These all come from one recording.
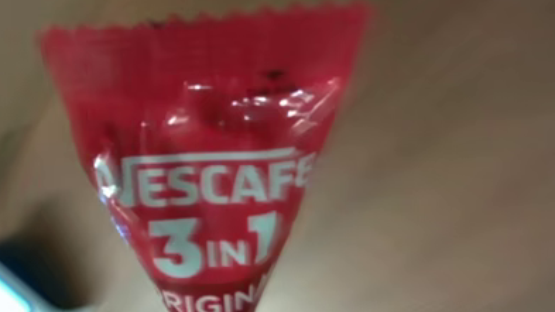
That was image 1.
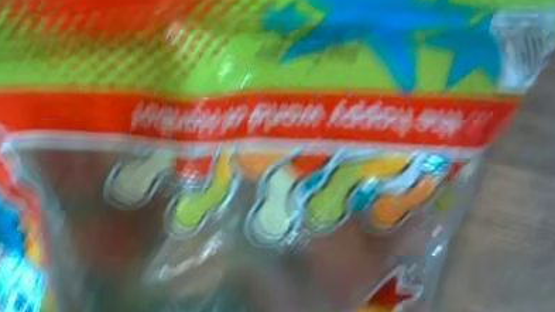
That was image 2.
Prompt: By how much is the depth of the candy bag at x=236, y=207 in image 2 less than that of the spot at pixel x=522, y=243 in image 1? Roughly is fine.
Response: 19 centimeters.

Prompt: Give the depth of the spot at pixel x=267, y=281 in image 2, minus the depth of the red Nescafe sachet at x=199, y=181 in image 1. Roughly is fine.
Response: 4 centimeters.

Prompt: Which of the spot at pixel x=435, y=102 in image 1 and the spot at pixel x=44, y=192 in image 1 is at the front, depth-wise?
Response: The spot at pixel x=435, y=102 in image 1.

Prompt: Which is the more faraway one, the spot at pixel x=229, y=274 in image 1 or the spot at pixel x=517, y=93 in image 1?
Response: The spot at pixel x=517, y=93 in image 1.

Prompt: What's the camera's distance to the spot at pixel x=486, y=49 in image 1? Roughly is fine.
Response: About 30 centimeters.

